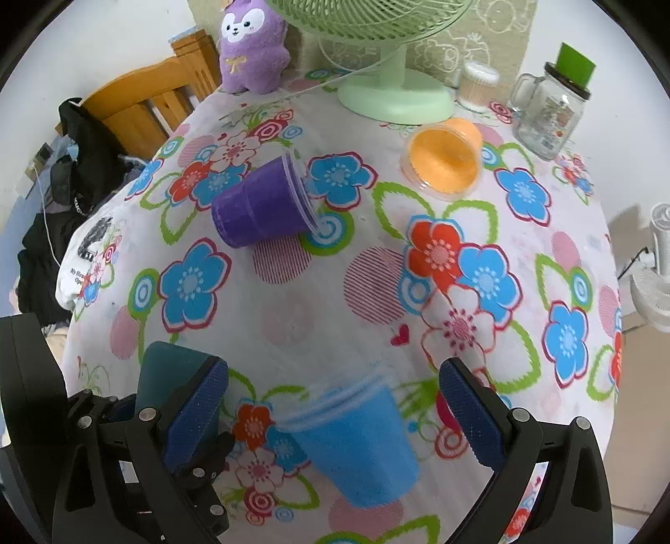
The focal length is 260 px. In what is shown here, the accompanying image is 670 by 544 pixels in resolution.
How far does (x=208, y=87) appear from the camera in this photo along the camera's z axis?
37.3cm

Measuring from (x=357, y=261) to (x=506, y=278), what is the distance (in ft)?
0.456

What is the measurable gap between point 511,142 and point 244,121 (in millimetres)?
388

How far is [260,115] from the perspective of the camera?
30.6cm

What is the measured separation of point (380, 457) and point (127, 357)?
257 mm

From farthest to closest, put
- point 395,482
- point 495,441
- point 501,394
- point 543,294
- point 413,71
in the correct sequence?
point 413,71, point 543,294, point 501,394, point 395,482, point 495,441

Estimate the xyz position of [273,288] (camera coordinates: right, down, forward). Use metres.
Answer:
(-0.050, 0.002, 0.212)

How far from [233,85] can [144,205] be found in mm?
259

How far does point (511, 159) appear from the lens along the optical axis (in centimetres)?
24.6

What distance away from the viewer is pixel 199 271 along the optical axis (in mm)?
224

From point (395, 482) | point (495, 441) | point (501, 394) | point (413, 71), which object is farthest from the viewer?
point (413, 71)

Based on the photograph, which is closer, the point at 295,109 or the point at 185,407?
the point at 185,407

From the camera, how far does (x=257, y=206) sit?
0.577 ft

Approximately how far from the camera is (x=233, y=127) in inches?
11.94

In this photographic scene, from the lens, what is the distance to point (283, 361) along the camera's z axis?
19.1cm

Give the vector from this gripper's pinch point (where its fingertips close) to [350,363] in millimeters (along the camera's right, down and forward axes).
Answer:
(12, 21, 57)

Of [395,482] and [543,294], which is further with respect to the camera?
[543,294]

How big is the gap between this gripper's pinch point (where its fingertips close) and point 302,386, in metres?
0.071

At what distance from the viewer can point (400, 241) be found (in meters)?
0.213

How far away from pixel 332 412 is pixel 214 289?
159 mm

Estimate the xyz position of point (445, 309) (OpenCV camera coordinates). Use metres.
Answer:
(0.090, 0.018, 0.193)

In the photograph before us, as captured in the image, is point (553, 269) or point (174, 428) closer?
point (174, 428)

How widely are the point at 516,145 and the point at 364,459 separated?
406mm

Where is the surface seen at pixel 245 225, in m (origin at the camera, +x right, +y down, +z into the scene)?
(-0.067, -0.046, 0.186)

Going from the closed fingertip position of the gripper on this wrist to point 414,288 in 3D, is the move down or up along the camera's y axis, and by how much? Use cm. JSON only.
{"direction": "up", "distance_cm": 3.4}

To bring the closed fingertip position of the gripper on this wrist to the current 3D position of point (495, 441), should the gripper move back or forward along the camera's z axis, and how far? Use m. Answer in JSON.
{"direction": "back", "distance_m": 0.071}

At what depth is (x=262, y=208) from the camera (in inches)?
6.93
